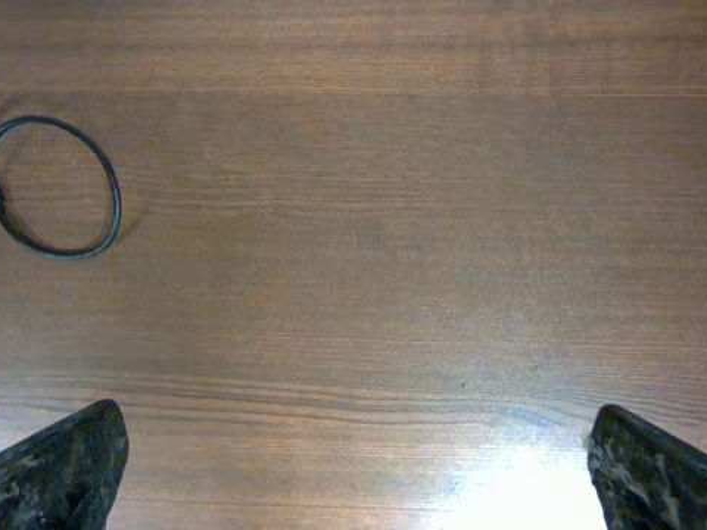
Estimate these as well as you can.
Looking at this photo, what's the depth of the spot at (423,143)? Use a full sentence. In this image, the depth of the spot at (423,143) is roughly 0.398 metres.
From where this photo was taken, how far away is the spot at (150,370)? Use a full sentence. From the viewpoint of this photo, the spot at (150,370) is 0.399 metres away.
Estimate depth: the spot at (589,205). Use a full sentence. The range from the camera to the spot at (589,205) is 0.398 metres.
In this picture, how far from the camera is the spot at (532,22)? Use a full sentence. From the viewpoint of this photo, the spot at (532,22) is 0.398 metres away.
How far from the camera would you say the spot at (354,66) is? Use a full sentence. The spot at (354,66) sits 0.398 metres from the camera.
